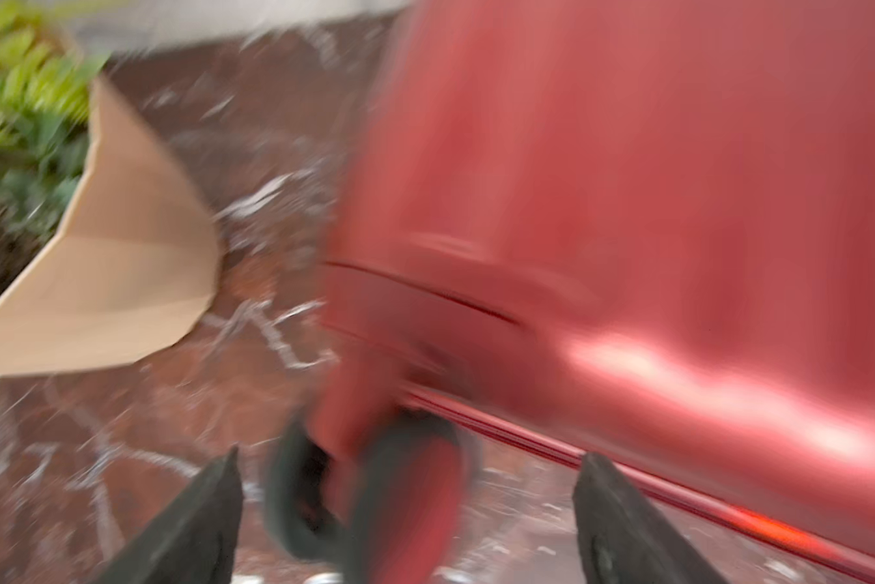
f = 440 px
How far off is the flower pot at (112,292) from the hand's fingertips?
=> Roughly 23 centimeters.
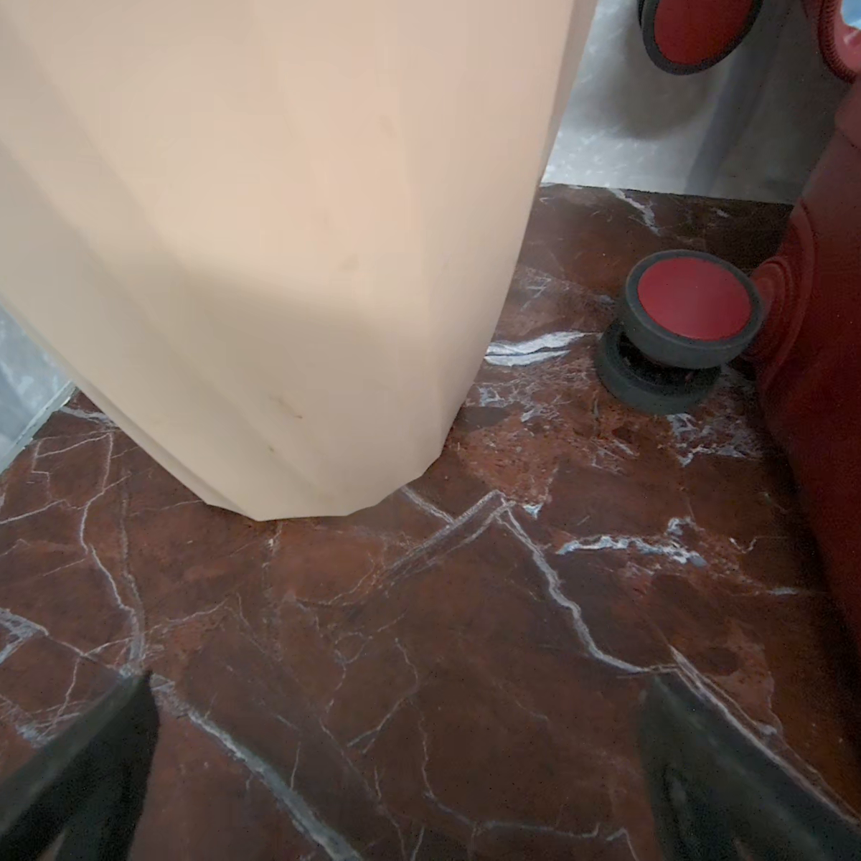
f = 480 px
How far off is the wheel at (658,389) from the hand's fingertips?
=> Roughly 19 centimeters.
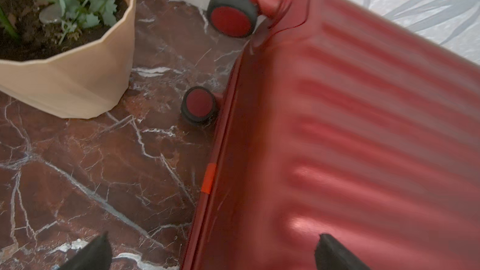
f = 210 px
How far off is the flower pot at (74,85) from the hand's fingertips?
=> Roughly 20 centimeters.
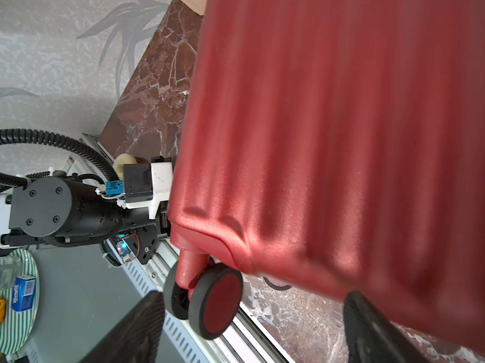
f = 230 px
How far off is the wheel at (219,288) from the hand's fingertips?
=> Roughly 10 centimeters.
